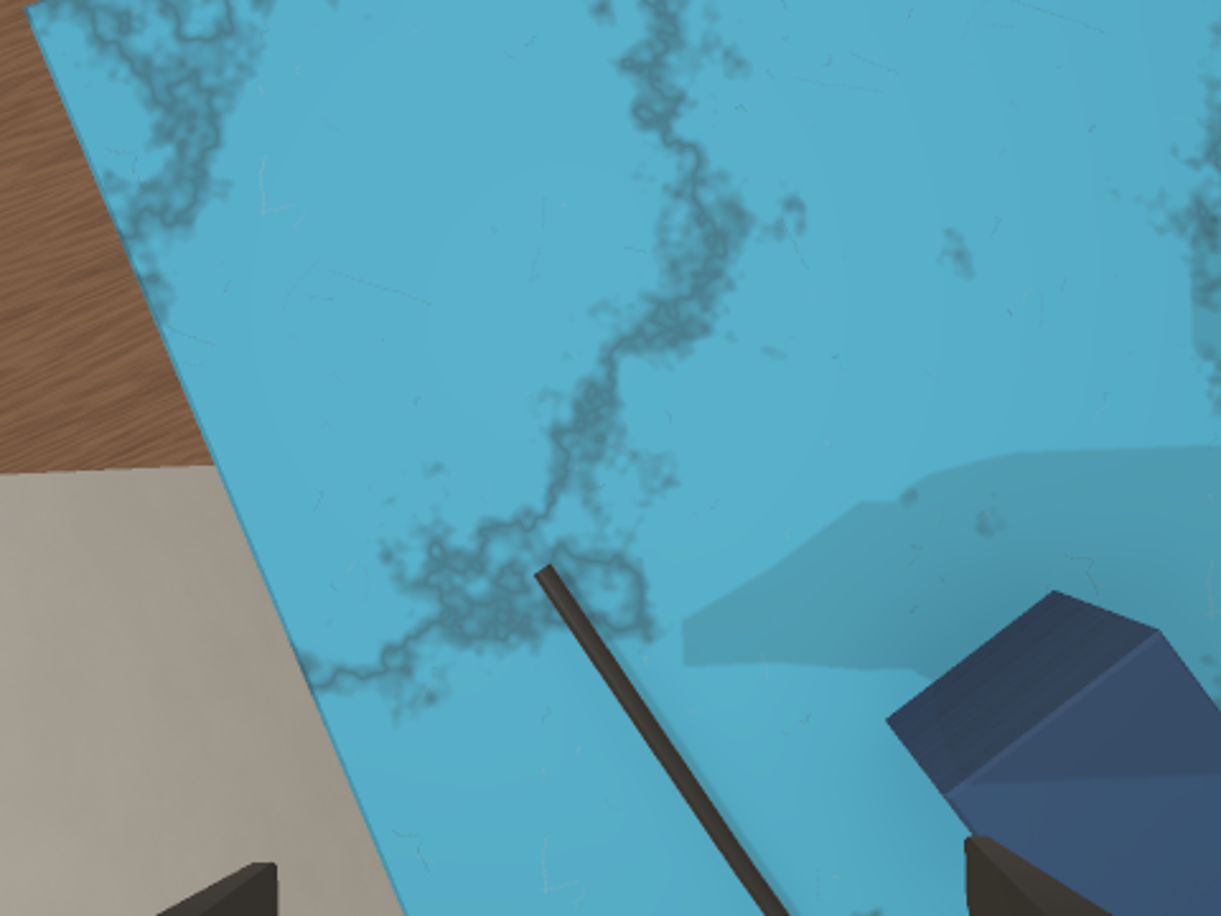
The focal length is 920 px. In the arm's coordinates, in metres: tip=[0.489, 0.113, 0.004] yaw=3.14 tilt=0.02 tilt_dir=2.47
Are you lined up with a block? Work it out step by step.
Block: at (1110, 769)
Going straight down, the gripper lands at: (644, 688)
Gap right in the picture ≈ 0.088 m
Gap up in the picture ≈ -0.006 m
Picture right, in the arm's axes = (cos(yaw), sin(yaw)) = (cos(3.14), sin(3.14)) = (-1.000, 0.002)
Picture up, in the arm's axes = (-sin(yaw), cos(yaw)) = (-0.002, -1.000)
Move = gap right × picture right + gap up × picture up = 0.088 × (-1.000, 0.002) + (-0.006) × (-0.002, -1.000) = (-0.088, 0.006) m
New position = tip + move = (0.489, 0.113) + (-0.088, 0.006) = (0.401, 0.119) m
Length of the move = √((-0.088)² + 0.006²) = 0.088 m
Lined up (within 0.02 m)? 0.088 ≥ 0.02, so no
